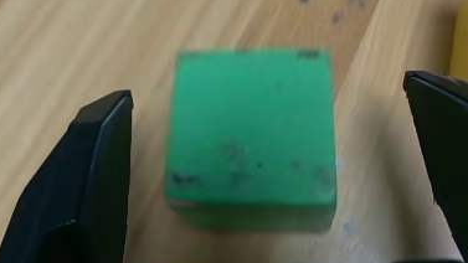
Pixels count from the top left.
Grasp planning: width of the green block in m? Roughly is fine. Tell me briefly. 0.04 meters wide.
